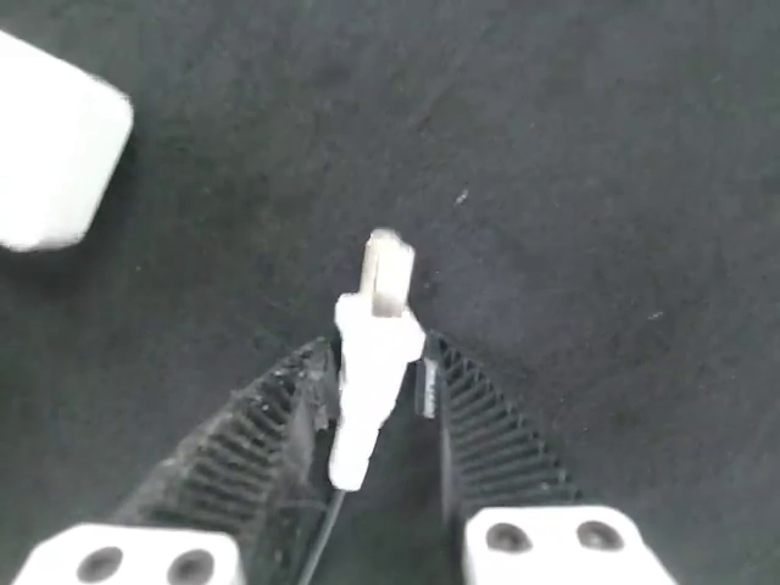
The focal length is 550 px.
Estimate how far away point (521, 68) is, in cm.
12.2
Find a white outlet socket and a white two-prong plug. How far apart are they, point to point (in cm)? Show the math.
White outlet socket: pixel (55, 146), depth: about 8.9 cm
White two-prong plug: pixel (368, 367), depth: about 10.5 cm
Offset in the image plane: about 6.2 cm
Depth offset = 10.5 - 8.9 = 1.6 cm
Distance = sqrt(offset in the image plane^2 + depth offset^2) = sqrt(6.2^2 + 1.6^2) = 6.4 cm
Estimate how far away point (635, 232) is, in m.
0.132
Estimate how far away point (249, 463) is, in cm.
8.5
